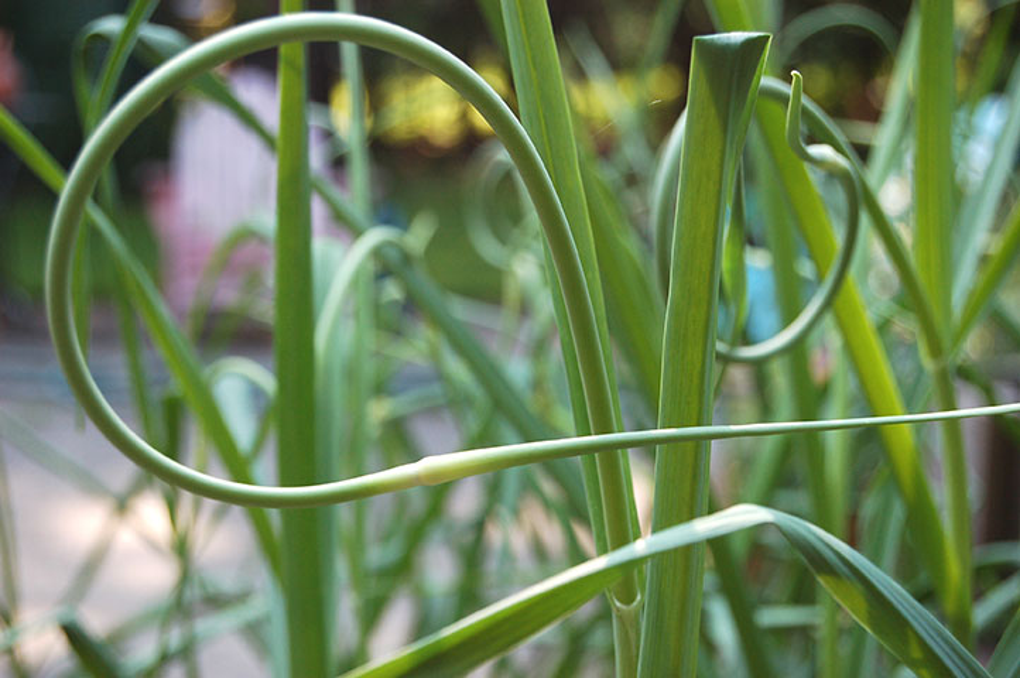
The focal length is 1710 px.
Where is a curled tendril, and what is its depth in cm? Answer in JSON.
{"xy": [177, 81], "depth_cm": 35.7}
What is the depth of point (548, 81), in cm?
43.6
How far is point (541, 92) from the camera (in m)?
0.436
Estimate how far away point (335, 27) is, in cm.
36.8
